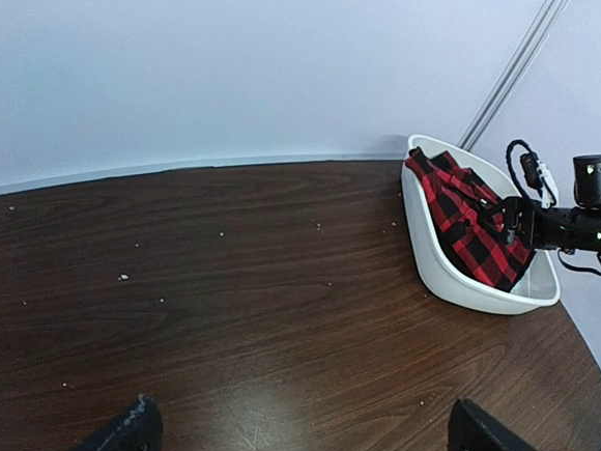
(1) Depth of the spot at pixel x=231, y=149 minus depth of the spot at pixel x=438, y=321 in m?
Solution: About 0.116 m further away.
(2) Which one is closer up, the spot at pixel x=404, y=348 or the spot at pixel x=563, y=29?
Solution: That's the spot at pixel x=404, y=348.
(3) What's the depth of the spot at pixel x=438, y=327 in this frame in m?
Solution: Estimated at 0.442 m.
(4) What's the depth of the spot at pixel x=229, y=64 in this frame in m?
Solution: It's 0.446 m away.
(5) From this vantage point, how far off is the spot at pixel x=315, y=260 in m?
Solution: Roughly 0.461 m.
